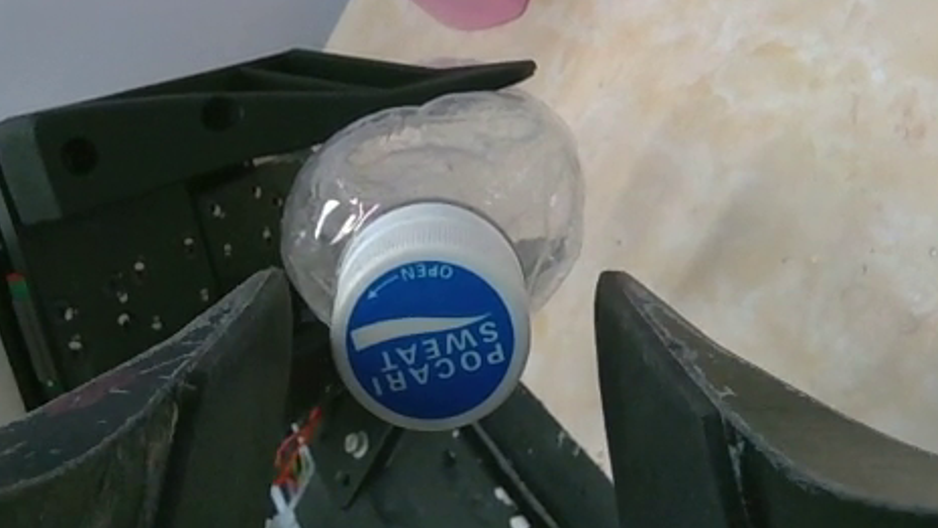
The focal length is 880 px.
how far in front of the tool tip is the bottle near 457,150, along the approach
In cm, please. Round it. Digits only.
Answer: 3
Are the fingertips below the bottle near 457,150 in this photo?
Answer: yes
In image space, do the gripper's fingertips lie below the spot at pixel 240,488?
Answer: no
